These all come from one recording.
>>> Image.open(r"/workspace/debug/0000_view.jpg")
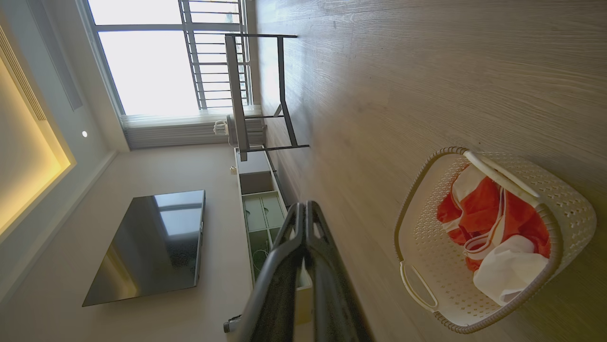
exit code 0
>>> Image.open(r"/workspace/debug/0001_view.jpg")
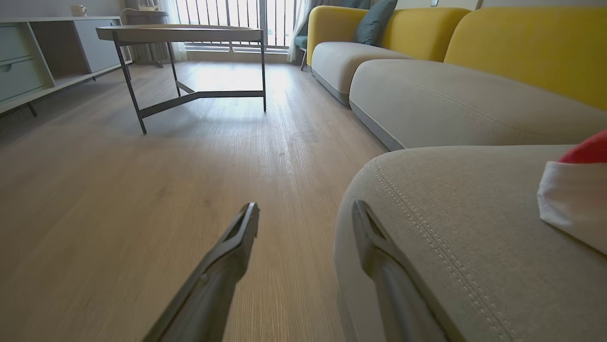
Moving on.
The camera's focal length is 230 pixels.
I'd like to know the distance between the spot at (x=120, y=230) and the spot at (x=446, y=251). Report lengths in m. Around 0.79 m.
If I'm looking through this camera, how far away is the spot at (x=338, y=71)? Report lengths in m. Approximately 1.64 m.
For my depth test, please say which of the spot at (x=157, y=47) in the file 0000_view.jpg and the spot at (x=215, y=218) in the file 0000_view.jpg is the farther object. The spot at (x=157, y=47) in the file 0000_view.jpg is more distant.
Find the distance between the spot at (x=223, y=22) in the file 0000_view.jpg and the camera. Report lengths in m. 3.30 m, roughly.
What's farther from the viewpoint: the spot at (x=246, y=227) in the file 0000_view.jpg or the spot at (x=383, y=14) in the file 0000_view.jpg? I'd go with the spot at (x=246, y=227) in the file 0000_view.jpg.
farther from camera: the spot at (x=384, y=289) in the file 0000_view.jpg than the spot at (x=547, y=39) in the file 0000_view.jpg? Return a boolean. true
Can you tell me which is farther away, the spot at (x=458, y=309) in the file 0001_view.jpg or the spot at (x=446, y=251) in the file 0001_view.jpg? The spot at (x=446, y=251) in the file 0001_view.jpg is deeper.
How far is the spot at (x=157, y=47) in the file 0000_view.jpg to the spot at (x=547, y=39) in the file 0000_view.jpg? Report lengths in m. Roughly 4.09 m in a straight line.
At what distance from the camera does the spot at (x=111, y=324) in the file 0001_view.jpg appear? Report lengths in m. 0.45 m, roughly.
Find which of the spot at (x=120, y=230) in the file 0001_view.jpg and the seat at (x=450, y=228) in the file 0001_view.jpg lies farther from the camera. The spot at (x=120, y=230) in the file 0001_view.jpg.
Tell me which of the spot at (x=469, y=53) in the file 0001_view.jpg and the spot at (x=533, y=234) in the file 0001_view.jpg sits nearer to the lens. The spot at (x=533, y=234) in the file 0001_view.jpg.
